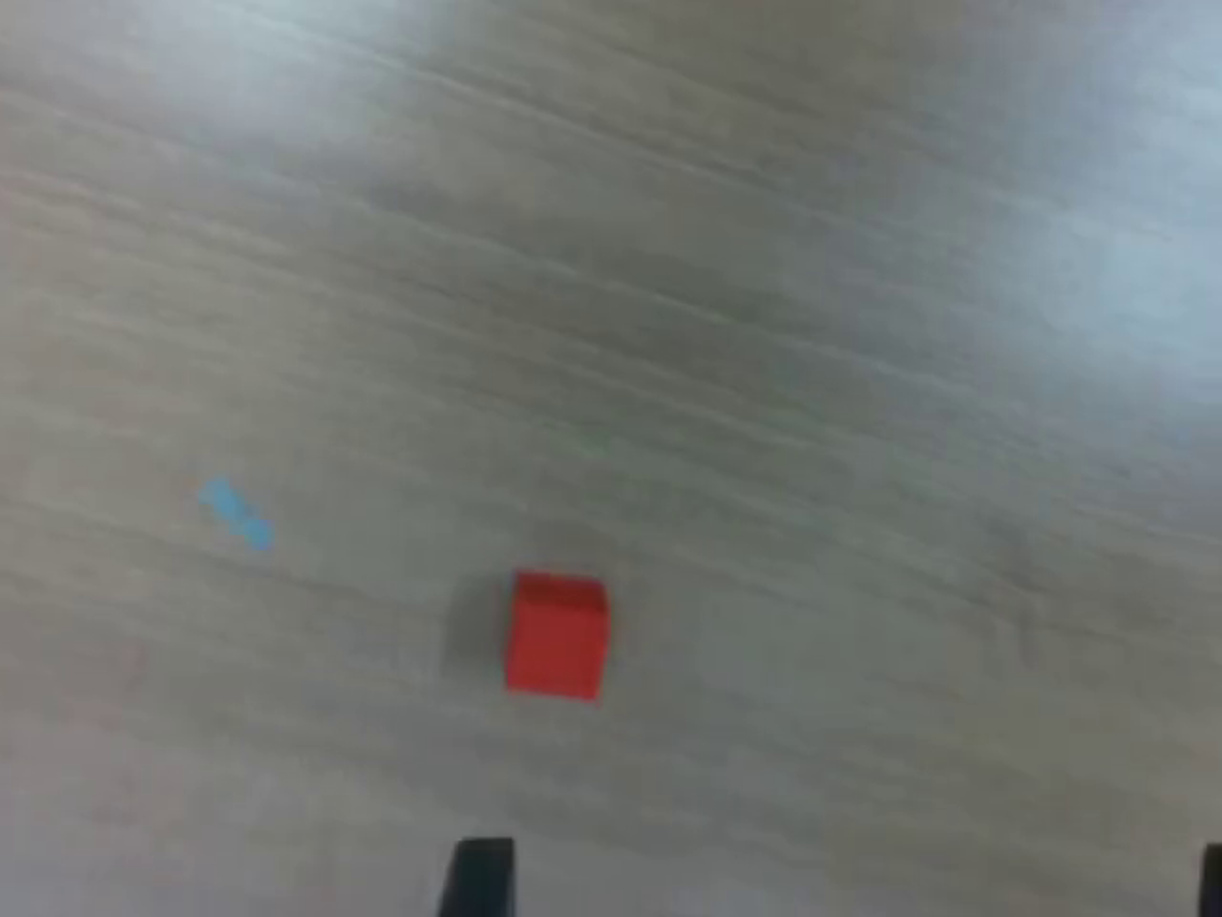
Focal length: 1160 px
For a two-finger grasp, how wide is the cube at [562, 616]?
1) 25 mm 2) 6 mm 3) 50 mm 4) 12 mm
1
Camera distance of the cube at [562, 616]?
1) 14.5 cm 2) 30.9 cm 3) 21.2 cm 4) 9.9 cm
2
